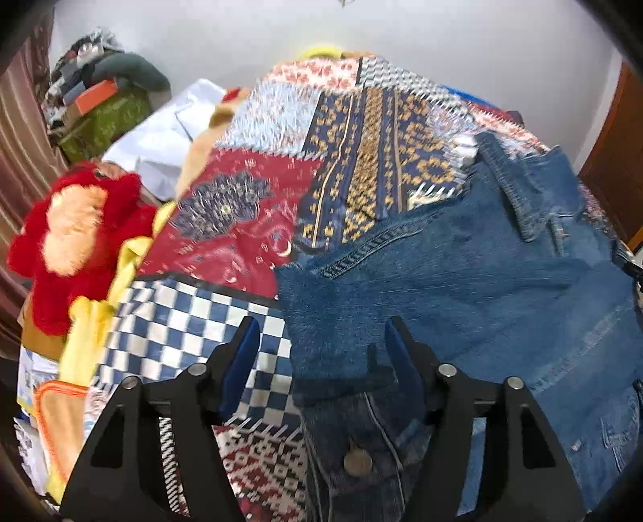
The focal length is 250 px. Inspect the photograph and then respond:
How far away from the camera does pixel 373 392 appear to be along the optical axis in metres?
0.131

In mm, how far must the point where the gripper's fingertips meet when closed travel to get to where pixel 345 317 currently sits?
34

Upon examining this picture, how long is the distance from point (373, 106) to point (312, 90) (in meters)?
0.108

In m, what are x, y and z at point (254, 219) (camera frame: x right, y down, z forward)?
(-0.060, -0.034, 0.209)

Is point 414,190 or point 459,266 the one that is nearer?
point 459,266

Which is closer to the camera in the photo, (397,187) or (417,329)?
(417,329)

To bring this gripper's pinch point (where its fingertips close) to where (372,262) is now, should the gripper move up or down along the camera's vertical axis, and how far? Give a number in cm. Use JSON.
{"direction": "up", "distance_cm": 3.2}

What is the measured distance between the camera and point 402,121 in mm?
311

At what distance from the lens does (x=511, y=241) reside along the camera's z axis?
15.3cm

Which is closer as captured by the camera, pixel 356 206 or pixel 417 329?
pixel 417 329

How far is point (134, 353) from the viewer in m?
0.131

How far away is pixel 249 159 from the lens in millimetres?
275

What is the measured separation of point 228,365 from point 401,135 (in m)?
0.315

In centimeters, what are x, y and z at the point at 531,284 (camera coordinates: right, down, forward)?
(16.1, 2.0, 14.0)

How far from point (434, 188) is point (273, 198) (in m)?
0.151

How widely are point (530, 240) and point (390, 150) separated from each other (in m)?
0.177

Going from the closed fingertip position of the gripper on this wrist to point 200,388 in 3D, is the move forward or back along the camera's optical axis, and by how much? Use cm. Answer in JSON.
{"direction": "back", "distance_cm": 6.4}

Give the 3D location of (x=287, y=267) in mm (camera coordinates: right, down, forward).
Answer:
(-26, 6, 180)

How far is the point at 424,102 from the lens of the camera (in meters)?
0.346

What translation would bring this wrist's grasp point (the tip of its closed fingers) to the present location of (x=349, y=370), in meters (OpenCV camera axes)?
(0.016, 0.035, 0.011)

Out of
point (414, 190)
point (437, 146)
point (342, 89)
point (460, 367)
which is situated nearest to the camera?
point (460, 367)

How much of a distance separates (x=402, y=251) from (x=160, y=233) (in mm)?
219

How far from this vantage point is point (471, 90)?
976mm

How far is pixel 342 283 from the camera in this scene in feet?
0.575

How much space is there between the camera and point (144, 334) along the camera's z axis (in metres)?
0.141

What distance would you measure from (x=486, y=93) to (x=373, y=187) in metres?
1.478

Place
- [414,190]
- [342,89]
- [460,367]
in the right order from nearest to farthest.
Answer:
[460,367] < [414,190] < [342,89]
